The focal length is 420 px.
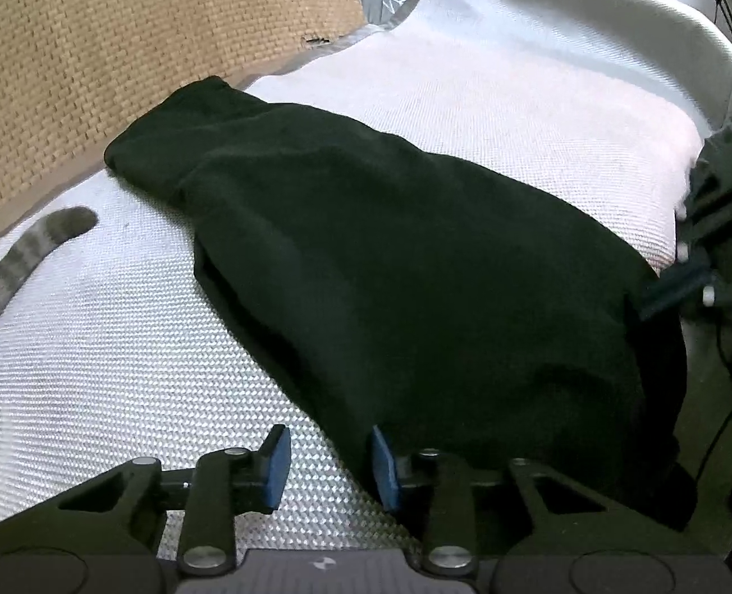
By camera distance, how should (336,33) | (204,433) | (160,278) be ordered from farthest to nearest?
1. (336,33)
2. (160,278)
3. (204,433)

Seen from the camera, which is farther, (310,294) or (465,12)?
(465,12)

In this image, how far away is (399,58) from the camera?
1.721ft

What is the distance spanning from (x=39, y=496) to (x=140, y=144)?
345mm

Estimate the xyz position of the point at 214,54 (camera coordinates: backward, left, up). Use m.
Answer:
(-0.500, 0.208, 0.358)

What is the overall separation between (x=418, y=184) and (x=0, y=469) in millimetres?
294

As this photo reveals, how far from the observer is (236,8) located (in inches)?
19.44

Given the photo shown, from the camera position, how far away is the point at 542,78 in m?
0.46

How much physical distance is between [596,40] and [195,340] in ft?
2.25

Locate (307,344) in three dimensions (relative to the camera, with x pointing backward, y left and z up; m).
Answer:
(-0.165, 0.024, -0.019)

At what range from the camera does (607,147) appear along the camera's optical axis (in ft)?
1.08

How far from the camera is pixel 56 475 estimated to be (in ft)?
0.53

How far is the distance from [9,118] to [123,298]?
393mm

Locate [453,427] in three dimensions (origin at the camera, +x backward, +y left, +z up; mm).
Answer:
(-145, -33, -47)

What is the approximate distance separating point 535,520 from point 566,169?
0.31 metres

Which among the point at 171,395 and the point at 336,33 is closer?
the point at 171,395

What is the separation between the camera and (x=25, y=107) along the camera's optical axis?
36.1 cm

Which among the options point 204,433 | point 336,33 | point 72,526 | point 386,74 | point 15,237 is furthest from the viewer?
point 336,33

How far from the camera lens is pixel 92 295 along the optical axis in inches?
9.97

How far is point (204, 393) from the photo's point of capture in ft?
0.64

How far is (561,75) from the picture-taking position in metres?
0.46

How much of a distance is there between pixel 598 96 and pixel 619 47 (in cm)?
17.6

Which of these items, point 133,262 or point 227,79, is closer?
point 133,262
